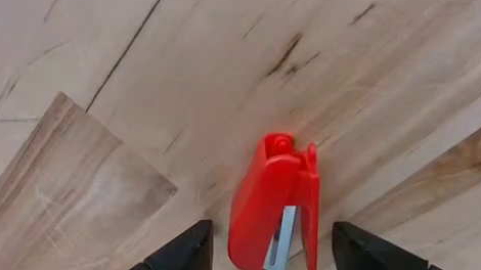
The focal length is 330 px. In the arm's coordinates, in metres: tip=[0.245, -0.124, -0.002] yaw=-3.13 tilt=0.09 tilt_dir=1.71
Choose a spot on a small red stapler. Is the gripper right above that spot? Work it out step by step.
Small red stapler: pixel (273, 207)
Where the gripper would land: (273, 237)
Offset right in the image ~ -0.002 m
Offset up in the image ~ 0.021 m
Image right, in the arm's axes = (cos(yaw), sin(yaw)) = (cos(-3.13), sin(-3.13)) = (-1.000, -0.012)
Image up, in the arm's axes = (-sin(yaw), cos(yaw)) = (0.012, -1.000)
Move = offset right * image right + offset up * image up = -0.002 * (-1.000, -0.012) + 0.021 * (0.012, -1.000) = (0.002, -0.021) m
New position = tip + move = (0.245, -0.124) + (0.002, -0.021) = (0.247, -0.145) m
Distance to move = sqrt(0.002**2 + (-0.021)**2) = 0.021 m
Lined up (within 0.02 m)? 0.021 >= 0.02, so no
